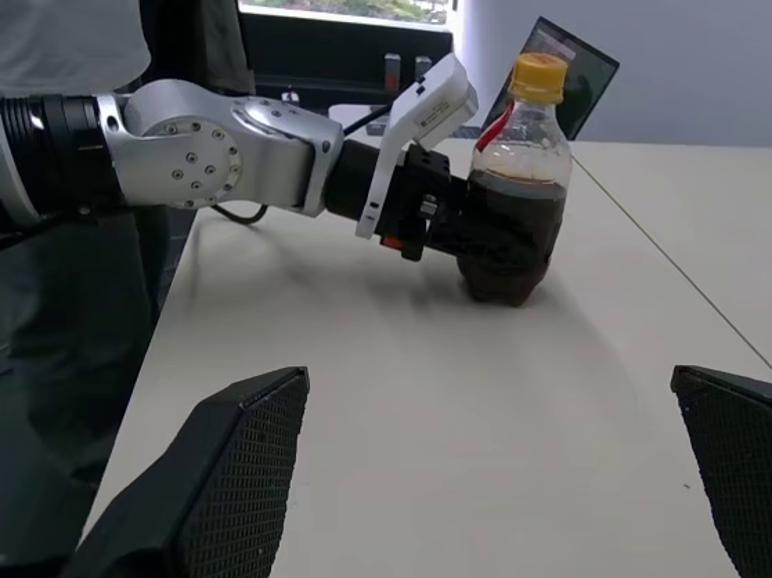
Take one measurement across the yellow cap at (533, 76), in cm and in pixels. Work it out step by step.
Physical size ≈ 2.9 cm
Edges: (514, 73), (563, 81)
Size in pixels = √((563 - 514)² + (81 - 73)²) = 50 px
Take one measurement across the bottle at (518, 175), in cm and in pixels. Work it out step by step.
Physical size ≈ 15.4 cm
Edges: (496, 301), (541, 54)
Size in pixels = √((541 - 496)² + (301 - 54)²) = 251 px
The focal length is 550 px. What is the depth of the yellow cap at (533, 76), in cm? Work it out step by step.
Depth = focal length · physical size / size in pixels = 550 · 2.9 / 50 = 31.9 cm
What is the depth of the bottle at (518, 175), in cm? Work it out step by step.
Depth = focal length · physical size / size in pixels = 550 · 15.4 / 251 = 33.7 cm
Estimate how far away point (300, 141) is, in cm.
31.5
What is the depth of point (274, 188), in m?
0.329
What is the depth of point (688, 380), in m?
0.097
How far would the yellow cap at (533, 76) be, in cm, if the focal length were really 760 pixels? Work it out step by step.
Depth = focal length · physical size / size in pixels = 760 · 2.9 / 50 = 44.1 cm
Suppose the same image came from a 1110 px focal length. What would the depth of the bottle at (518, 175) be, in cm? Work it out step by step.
Depth = focal length · physical size / size in pixels = 1110 · 15.4 / 251 = 68.1 cm
